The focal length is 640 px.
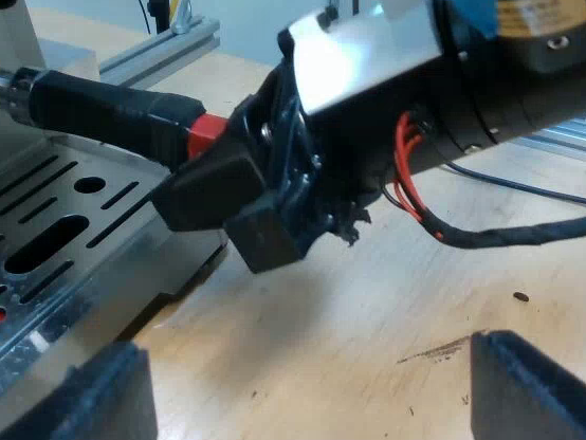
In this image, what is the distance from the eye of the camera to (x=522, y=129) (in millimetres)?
227

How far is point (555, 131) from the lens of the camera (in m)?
0.57

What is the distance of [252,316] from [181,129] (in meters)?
0.17

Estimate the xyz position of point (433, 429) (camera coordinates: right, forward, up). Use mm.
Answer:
(73, 331, -109)

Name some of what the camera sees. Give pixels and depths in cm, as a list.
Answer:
- wooden table (371, 323): 39.2 cm
- dark handle (106, 111): 26.5 cm

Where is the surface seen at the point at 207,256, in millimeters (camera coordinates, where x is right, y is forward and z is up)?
(-54, 408, -23)

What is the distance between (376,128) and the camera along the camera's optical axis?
0.24 m

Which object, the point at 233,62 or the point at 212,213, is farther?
the point at 233,62

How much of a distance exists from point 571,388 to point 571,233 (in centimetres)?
15.2

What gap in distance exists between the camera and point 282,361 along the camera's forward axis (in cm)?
36.4

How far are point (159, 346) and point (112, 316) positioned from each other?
44mm

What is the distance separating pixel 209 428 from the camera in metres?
0.33

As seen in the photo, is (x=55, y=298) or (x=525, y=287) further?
(x=525, y=287)

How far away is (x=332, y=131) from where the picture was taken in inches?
9.40

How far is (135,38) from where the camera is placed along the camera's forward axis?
2.431 ft

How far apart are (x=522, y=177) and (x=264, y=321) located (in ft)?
0.90

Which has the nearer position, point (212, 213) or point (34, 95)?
point (212, 213)

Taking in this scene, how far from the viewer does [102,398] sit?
0.09m
